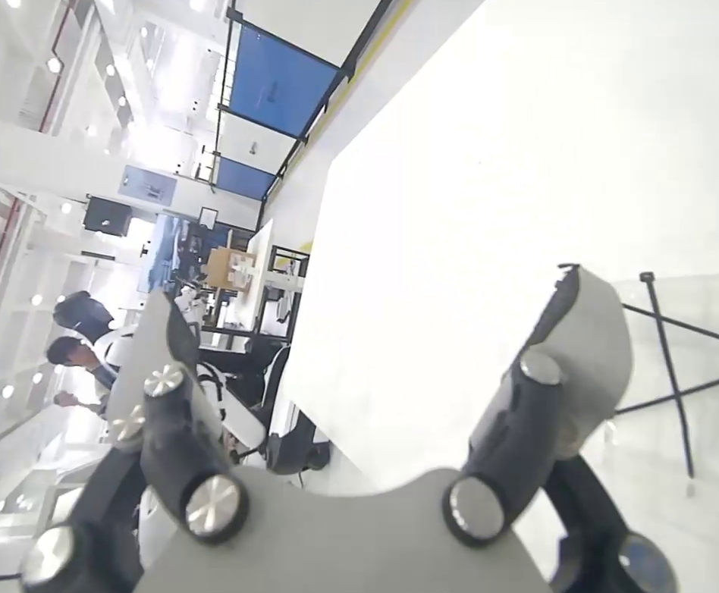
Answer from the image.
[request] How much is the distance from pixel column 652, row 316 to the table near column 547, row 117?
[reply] Best guess: 191 mm.
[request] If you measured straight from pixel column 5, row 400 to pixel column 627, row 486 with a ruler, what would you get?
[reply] 6491 mm
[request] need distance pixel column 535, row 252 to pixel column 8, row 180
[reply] Somewhere around 4419 mm.
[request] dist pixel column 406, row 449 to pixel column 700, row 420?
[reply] roughly 273 mm
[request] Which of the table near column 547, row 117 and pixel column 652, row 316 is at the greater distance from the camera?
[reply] The table near column 547, row 117, by depth.
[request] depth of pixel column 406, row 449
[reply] Roughly 387 mm.
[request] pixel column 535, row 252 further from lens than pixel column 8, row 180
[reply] no
